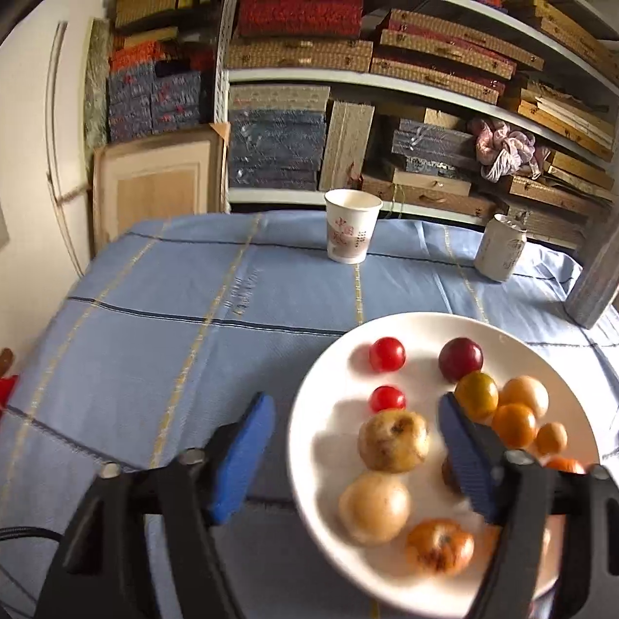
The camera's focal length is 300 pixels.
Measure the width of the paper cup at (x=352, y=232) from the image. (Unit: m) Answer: 0.062 meters or so.
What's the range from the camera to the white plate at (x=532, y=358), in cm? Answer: Close to 25.9 centimeters.
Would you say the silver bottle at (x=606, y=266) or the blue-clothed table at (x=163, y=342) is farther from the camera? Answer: I think the silver bottle.
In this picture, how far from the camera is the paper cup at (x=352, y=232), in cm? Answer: The paper cup at (x=352, y=232) sits about 36.0 centimeters away.
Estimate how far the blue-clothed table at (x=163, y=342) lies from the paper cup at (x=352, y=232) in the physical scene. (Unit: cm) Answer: Straight line: 25.0 centimeters.
